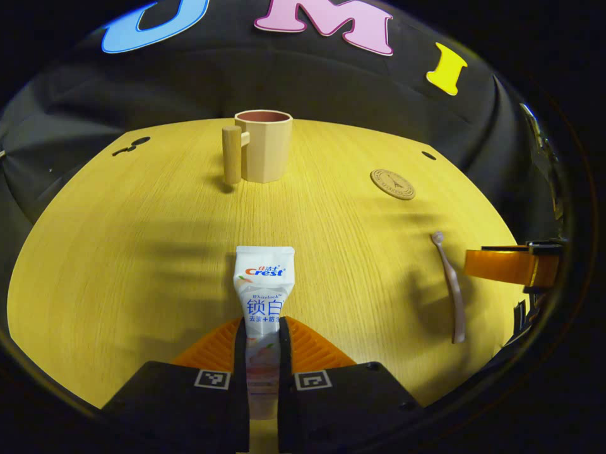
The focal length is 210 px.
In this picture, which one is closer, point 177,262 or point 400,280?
point 177,262

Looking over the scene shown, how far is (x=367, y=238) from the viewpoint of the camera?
0.242 m

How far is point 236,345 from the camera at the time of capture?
95mm

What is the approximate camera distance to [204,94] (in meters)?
0.369

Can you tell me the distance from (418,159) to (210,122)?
0.587 meters

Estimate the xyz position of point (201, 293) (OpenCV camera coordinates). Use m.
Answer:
(-0.088, 0.068, 0.153)

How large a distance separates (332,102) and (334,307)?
54.8cm

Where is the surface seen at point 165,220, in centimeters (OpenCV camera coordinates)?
(-16.1, -1.0, 19.9)

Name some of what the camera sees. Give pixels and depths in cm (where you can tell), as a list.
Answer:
- white toothpaste tube [264,287]: 13.7 cm
- toothbrush [454,286]
- beige cup [264,145]: 22.6 cm
- round cork coaster [392,184]: 34.7 cm
- yellow wooden desktop [128,252]: 15.8 cm

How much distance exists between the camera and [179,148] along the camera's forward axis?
32.3 cm

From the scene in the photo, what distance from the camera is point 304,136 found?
1.404 feet

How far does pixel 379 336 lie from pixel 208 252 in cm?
19.5

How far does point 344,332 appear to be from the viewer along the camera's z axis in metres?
0.158

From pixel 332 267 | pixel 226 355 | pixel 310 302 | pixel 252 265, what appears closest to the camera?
pixel 226 355

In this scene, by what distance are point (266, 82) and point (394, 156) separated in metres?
0.380

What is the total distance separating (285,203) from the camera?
0.257m

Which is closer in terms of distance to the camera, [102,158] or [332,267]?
[332,267]

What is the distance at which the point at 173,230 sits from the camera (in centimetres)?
19.2
